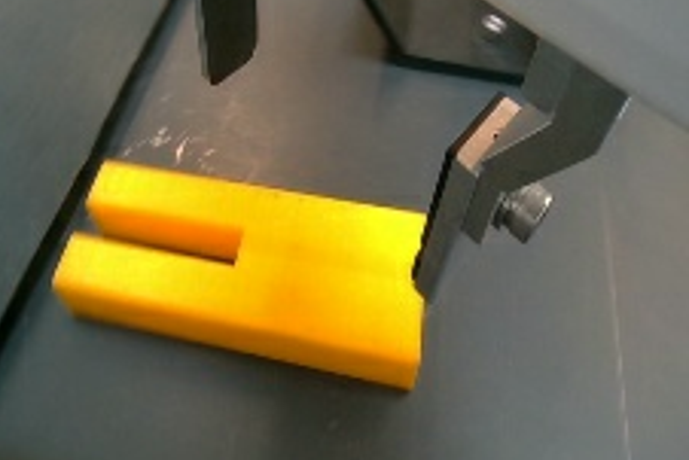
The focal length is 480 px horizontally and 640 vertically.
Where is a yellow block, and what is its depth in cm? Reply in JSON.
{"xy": [306, 281], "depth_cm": 18.9}
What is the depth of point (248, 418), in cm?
18.7
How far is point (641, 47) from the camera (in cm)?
5.4
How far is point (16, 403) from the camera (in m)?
0.196
